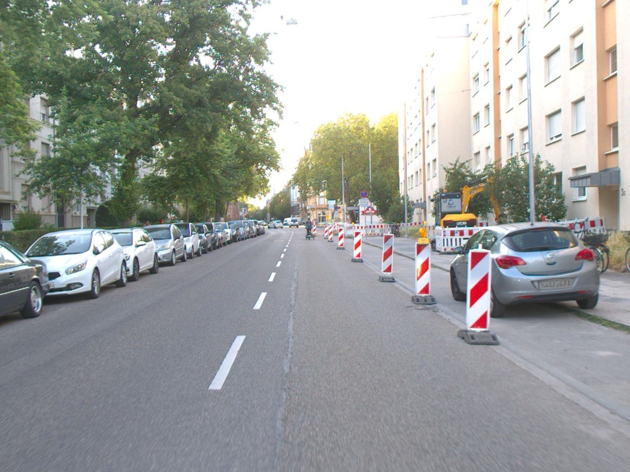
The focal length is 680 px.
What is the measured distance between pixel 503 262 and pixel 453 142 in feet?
143

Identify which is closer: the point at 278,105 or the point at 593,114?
the point at 593,114

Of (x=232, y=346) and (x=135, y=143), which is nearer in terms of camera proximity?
(x=232, y=346)

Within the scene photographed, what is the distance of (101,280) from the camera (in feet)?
49.1

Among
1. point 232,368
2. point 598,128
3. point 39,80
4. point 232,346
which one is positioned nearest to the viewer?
point 232,368

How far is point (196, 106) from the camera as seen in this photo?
40120 millimetres

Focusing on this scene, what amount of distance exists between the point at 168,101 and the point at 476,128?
2650 centimetres

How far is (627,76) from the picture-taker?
23912 mm

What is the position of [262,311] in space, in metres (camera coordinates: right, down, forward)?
(-0.92, 1.26, 11.98)

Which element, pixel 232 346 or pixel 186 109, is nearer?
pixel 232 346

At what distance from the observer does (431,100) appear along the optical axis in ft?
188

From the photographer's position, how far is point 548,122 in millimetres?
33582

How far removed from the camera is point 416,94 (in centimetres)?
7082

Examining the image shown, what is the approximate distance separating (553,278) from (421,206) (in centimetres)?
5272

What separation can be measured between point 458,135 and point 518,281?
43.9 meters

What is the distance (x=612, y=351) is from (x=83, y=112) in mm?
30437

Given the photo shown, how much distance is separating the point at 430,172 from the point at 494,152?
52.2 feet

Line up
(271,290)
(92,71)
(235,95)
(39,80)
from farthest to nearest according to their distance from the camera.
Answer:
(235,95)
(92,71)
(39,80)
(271,290)

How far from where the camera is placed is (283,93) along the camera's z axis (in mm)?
39996

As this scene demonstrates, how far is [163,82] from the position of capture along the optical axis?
36.8m

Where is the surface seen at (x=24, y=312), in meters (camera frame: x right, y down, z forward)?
(-5.01, 1.25, 11.77)

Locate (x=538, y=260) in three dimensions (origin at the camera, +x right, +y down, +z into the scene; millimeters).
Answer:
(3573, 368, 10893)

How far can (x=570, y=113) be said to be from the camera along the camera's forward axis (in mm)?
29945
